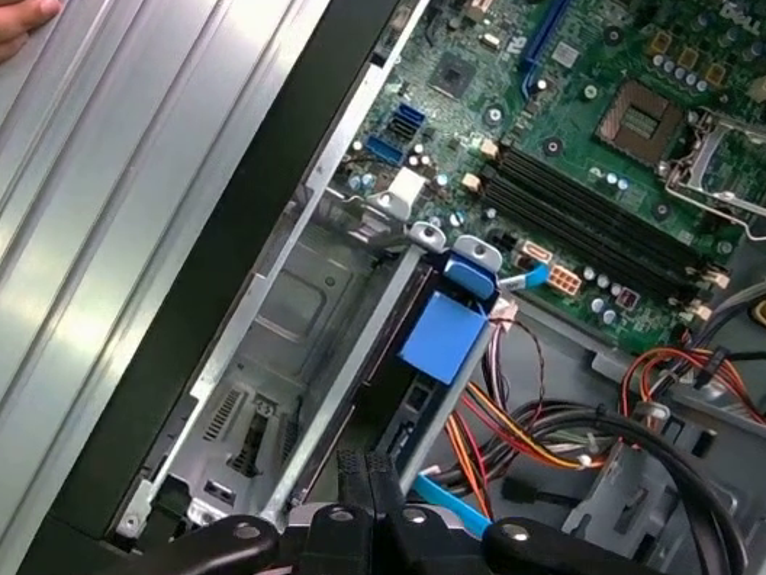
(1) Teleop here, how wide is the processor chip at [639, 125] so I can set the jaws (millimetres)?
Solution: Around 41 mm across.
